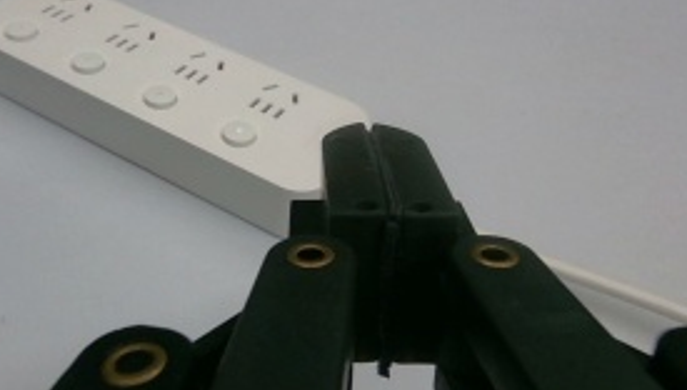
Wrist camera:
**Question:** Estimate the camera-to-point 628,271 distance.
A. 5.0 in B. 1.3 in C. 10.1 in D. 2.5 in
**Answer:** C

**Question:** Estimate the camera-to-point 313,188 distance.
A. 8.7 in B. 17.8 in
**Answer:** A

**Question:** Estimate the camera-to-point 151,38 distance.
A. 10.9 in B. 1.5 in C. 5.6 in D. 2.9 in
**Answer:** A

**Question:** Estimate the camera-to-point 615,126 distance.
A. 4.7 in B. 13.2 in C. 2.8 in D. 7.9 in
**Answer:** B

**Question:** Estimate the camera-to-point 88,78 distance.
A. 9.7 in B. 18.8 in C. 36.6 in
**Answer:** A

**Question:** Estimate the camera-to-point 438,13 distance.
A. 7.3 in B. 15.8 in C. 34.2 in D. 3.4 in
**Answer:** B

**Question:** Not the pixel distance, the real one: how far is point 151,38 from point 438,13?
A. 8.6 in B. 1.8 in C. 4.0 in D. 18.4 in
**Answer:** A

